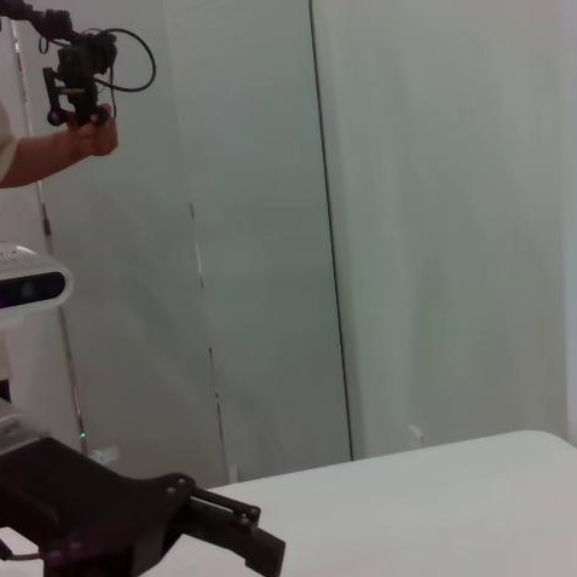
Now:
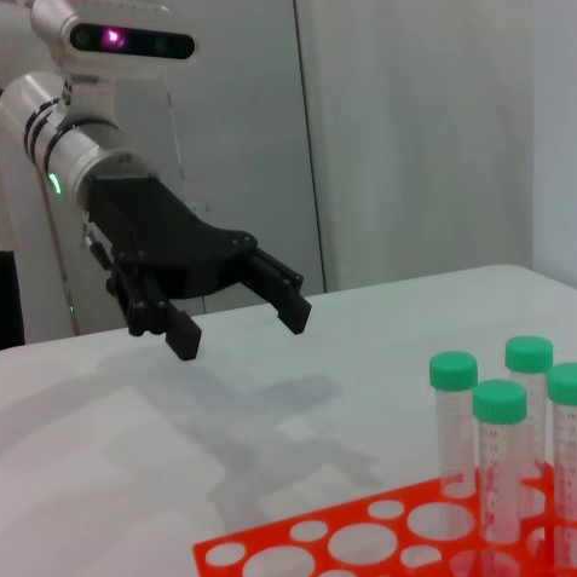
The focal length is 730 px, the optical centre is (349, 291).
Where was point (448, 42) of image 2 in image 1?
[476, 178]
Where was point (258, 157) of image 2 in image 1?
[282, 279]
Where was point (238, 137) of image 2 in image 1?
[262, 259]
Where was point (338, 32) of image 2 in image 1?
[363, 158]
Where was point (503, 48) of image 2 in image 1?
[536, 189]
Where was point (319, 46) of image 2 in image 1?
[346, 171]
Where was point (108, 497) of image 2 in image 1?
out of view
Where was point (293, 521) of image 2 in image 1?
out of view
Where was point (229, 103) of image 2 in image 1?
[253, 225]
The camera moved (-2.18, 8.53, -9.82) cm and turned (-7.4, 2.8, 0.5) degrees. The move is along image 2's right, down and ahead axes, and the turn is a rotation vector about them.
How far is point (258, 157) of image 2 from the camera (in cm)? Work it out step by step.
Same point in image 1: (282, 279)
Lens distortion: small
Without the rotation = (282, 279) rotated by (7.4, -2.8, -0.5) degrees = (244, 184)
Shift in y = 184 − 157 = 27 px
Pixels from centre = 184 − 291 = -107 px
Depth = (focal length × move down − pixels from centre × move ahead) / shift = (730 × 8.53 − (-107) × (-9.82)) / 27 = (6226.9 − 1050.74) / 27 = 5176.16 / 27 = 191.7 cm
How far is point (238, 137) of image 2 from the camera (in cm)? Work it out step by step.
Same point in image 1: (262, 259)
Lens distortion: small
Without the rotation = (262, 259) rotated by (7.4, -2.8, -0.5) degrees = (223, 164)
Shift in y = 164 − 137 = 27 px
Pixels from centre = 164 − 291 = -127 px
Depth = (focal length × move down − pixels from centre × move ahead) / shift = (730 × 8.53 − (-127) × (-9.82)) / 27 = (6226.9 − 1247.14) / 27 = 4979.76 / 27 = 184.4 cm
